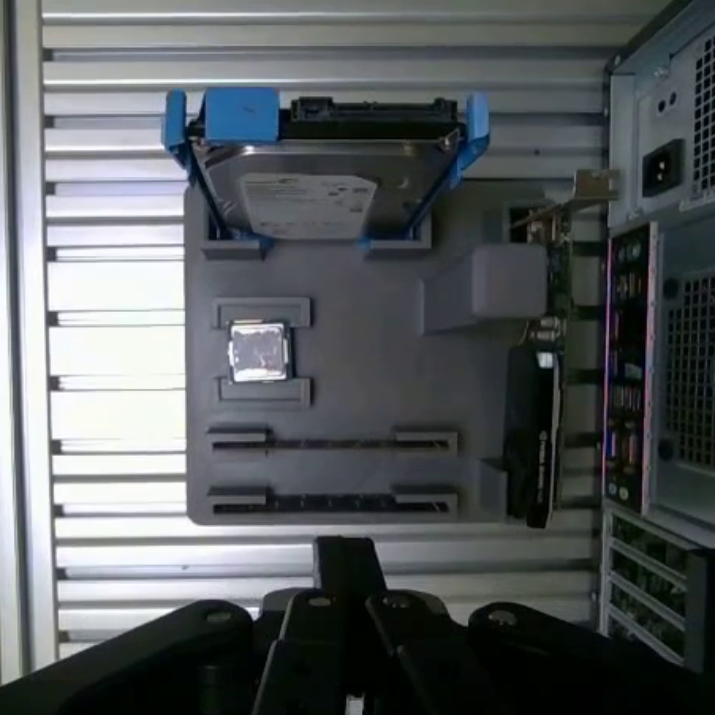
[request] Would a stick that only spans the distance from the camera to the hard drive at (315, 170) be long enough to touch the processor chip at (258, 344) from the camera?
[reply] no
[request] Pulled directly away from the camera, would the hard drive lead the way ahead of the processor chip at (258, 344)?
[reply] no
